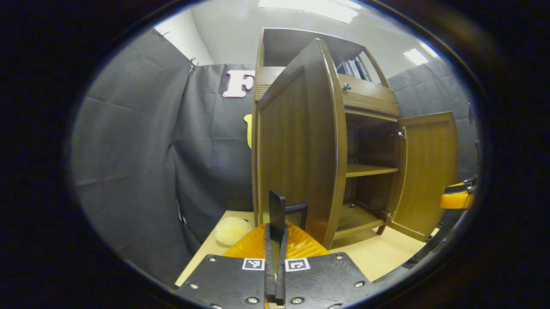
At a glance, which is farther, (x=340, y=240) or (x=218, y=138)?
(x=218, y=138)

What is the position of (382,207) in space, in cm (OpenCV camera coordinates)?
(26.9, 14.2, 24.3)

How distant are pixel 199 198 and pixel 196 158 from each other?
181 mm

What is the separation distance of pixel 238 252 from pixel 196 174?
47.0 cm

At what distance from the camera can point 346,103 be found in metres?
0.195

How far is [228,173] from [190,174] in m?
0.158

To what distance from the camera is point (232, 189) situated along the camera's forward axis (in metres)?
0.475

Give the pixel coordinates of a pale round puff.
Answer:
(232, 229)

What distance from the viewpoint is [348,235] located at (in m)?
0.212

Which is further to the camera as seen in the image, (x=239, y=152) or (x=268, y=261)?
(x=239, y=152)

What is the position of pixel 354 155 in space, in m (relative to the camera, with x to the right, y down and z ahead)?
(0.241, -0.007, 0.369)

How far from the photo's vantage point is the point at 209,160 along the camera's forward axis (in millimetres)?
461

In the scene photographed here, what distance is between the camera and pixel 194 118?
0.445m

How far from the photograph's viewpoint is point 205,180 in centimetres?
46.3

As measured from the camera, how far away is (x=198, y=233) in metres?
0.471

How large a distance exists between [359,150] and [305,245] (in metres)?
0.377

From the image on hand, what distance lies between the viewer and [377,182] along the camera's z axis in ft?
0.932

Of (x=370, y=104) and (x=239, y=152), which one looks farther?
(x=239, y=152)
